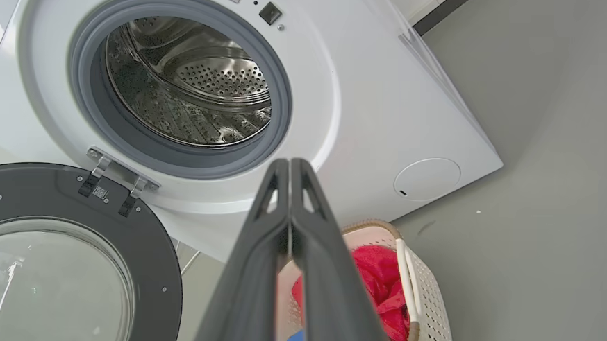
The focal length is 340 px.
The camera sees point (435, 84) at a depth of 48cm.
The camera sees point (121, 326) at a depth of 56cm.
The camera sees point (35, 118) at a depth of 52cm.
The camera sees point (525, 258) at a depth of 53cm.
The camera sees point (549, 212) at a depth of 54cm.
The camera sees point (315, 132) at a depth of 55cm.
In this image, the depth of point (80, 182) is roughly 56cm.
